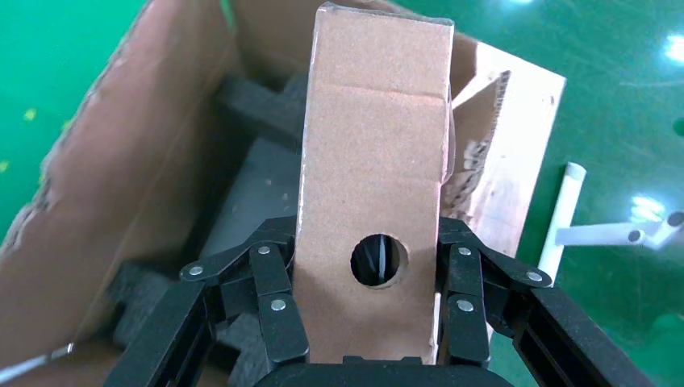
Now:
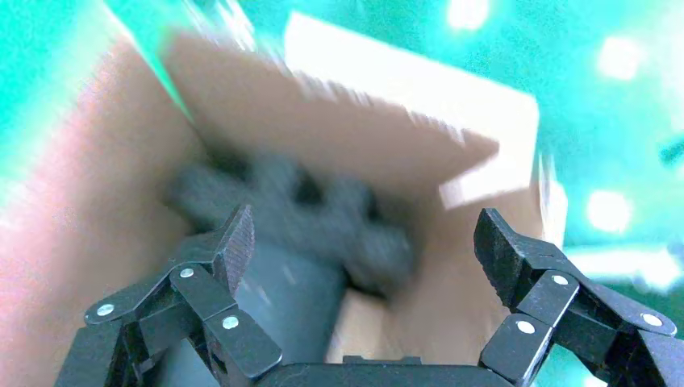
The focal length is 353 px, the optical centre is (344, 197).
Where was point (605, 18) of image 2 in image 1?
out of view
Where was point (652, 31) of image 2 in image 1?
out of view
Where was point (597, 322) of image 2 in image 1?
on the gripper
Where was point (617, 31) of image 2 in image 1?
out of view
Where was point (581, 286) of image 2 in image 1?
on the gripper
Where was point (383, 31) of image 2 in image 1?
out of view
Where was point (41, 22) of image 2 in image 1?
out of view
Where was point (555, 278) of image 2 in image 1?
on the gripper
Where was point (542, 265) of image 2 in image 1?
on the gripper
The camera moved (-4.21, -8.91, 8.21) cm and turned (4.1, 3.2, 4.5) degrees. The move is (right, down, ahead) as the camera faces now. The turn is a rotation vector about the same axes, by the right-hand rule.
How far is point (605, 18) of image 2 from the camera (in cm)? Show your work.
Match in image 1: out of view, so can't triangulate
Estimated depth ≈ 51.1 cm
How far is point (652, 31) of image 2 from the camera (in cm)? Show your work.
Match in image 1: out of view, so can't triangulate
Estimated depth ≈ 51.9 cm
